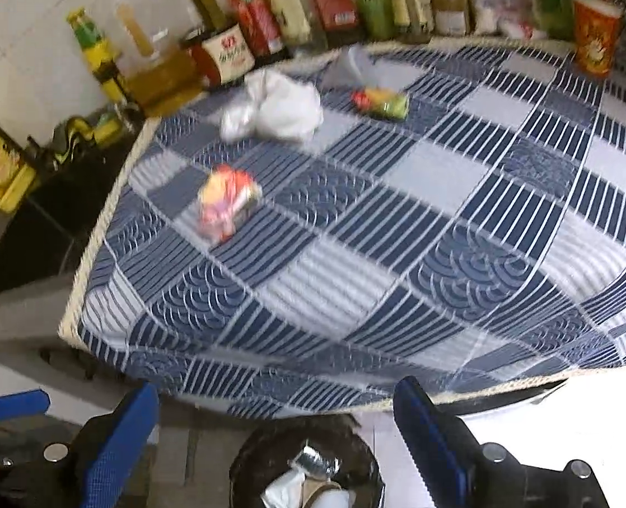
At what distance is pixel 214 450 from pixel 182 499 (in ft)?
0.73

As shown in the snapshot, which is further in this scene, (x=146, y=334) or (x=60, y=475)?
(x=146, y=334)

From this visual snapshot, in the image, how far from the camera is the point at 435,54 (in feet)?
1.40

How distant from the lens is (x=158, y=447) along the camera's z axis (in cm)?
100.5

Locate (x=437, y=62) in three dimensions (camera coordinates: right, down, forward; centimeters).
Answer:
(18.0, -27.2, 40.9)

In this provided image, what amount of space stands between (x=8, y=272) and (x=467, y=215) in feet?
2.72

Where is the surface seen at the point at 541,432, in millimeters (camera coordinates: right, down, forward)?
(701, 491, 753)

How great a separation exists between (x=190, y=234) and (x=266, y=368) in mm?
173

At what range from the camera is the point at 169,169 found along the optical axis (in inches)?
16.01

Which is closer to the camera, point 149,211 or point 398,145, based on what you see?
point 398,145

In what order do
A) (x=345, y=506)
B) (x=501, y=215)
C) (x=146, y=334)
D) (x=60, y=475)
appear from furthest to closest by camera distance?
(x=345, y=506) > (x=146, y=334) > (x=501, y=215) > (x=60, y=475)

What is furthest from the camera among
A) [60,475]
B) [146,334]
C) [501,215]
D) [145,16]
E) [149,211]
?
[145,16]

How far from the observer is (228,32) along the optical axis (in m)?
0.44

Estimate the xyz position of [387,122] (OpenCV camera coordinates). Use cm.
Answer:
(8.1, -14.1, 34.5)

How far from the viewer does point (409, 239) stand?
0.25 metres

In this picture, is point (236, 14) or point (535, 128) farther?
point (236, 14)

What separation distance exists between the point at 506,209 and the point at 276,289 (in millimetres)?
197

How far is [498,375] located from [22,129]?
1.08 meters

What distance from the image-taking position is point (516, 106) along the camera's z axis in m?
0.32

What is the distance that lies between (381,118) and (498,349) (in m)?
0.26

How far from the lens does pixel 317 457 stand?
20.04 inches

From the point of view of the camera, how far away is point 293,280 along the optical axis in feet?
0.84

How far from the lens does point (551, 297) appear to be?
21.3cm
